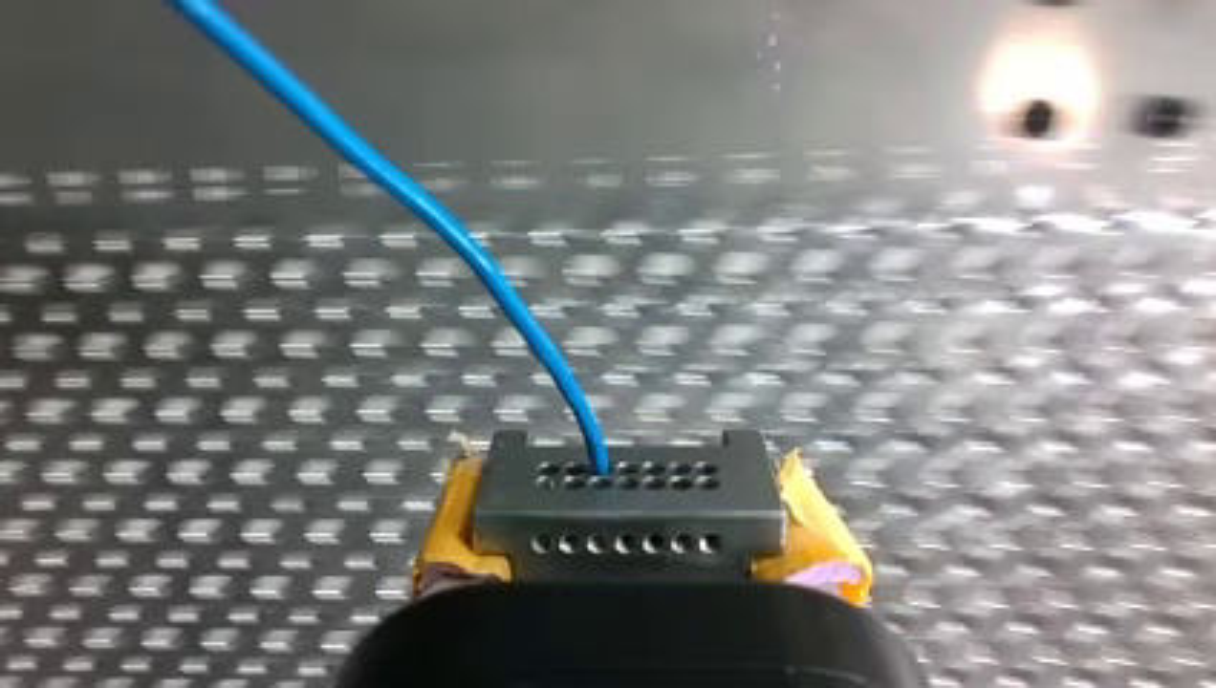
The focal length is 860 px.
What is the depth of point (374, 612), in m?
0.272
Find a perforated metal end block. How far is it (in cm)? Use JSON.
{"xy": [672, 520], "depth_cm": 11.1}
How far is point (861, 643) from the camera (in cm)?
8.1
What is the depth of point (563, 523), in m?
0.111
